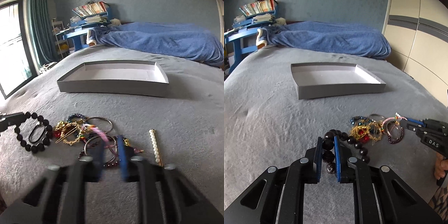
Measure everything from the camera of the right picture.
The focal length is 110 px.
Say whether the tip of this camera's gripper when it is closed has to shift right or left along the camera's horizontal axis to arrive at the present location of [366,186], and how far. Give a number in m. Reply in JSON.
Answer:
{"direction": "right", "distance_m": 0.027}

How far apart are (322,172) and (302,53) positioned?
0.730 meters

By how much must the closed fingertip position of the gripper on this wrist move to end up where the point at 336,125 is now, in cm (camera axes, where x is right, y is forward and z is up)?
(0.9, 7.2, 1.2)

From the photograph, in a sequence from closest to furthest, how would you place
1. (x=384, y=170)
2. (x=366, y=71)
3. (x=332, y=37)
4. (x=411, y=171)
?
(x=384, y=170) < (x=411, y=171) < (x=366, y=71) < (x=332, y=37)

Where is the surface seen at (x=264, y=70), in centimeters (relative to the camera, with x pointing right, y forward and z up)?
(-29.0, 34.2, 17.3)

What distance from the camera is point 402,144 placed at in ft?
0.623

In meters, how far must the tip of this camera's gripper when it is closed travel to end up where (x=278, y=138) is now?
0.089

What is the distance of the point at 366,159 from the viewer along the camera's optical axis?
0.143 meters

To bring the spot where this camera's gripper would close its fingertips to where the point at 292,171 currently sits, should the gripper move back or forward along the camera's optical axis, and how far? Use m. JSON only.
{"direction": "back", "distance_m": 0.070}

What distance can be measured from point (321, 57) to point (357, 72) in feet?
0.848

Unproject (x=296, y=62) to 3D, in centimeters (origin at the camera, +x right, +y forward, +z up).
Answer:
(-19.2, 46.0, 25.1)

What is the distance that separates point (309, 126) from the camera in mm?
187

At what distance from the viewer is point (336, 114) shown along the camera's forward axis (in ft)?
0.738

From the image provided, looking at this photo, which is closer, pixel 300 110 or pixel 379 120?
pixel 300 110

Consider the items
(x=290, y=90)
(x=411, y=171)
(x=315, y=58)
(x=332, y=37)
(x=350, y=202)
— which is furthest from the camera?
(x=332, y=37)

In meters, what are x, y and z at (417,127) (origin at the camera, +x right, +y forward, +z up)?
(0.157, 0.158, -0.029)

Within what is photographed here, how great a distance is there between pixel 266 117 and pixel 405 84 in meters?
0.715

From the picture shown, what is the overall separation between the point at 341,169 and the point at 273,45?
1059 millimetres

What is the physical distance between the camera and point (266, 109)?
0.196 metres

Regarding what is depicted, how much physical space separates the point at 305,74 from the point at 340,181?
1.182 ft

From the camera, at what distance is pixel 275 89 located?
256 mm

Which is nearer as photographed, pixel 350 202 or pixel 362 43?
pixel 350 202

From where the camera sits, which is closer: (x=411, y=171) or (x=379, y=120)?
(x=411, y=171)

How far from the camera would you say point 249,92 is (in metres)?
0.224

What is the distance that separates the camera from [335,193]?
0.107m

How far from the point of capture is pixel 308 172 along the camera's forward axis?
0.065m

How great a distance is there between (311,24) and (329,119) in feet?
4.040
